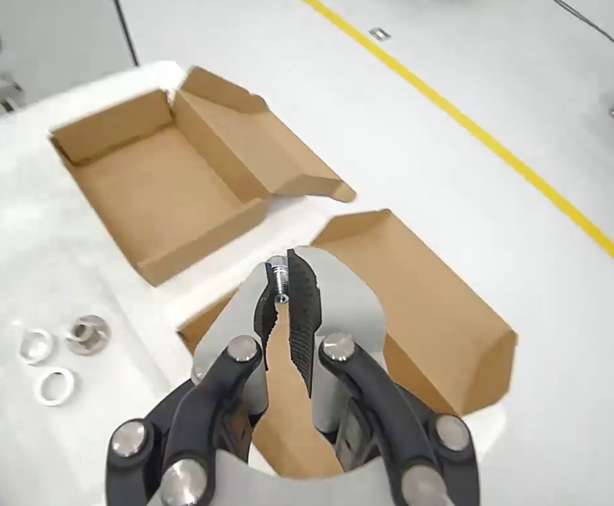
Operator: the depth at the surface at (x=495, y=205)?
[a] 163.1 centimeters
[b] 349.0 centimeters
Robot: a
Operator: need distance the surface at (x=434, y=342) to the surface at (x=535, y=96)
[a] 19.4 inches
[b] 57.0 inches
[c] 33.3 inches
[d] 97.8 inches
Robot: d
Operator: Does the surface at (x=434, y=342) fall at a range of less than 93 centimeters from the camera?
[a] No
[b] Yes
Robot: b
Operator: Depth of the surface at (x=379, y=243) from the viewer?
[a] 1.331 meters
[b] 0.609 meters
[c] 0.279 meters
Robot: b
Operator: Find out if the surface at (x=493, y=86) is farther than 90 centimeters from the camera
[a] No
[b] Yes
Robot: b
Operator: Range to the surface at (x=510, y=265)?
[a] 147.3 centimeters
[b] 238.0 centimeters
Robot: a
